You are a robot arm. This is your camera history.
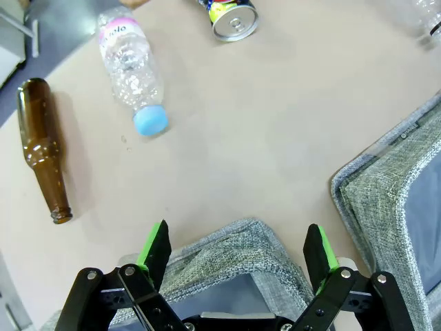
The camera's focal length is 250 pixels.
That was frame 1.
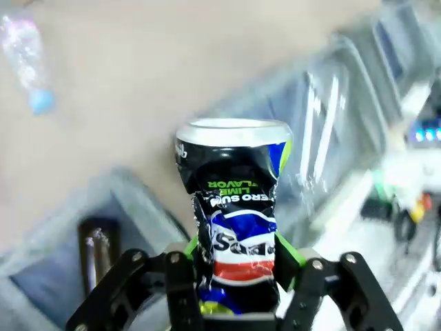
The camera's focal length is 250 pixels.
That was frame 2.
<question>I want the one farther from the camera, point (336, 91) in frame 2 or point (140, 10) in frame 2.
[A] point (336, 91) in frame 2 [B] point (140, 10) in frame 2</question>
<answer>A</answer>
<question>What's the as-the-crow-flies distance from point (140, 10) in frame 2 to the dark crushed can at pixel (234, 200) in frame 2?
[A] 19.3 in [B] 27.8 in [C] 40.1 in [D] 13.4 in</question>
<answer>D</answer>
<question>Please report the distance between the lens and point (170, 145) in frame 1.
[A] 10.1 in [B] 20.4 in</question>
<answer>A</answer>
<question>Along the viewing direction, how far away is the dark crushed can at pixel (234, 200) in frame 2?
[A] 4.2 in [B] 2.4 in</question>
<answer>A</answer>
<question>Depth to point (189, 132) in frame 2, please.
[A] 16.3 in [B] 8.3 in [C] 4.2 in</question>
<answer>C</answer>
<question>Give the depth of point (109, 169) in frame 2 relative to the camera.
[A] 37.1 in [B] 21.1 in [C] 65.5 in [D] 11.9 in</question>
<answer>D</answer>
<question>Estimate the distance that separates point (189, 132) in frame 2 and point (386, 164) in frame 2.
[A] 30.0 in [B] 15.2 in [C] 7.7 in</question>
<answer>A</answer>
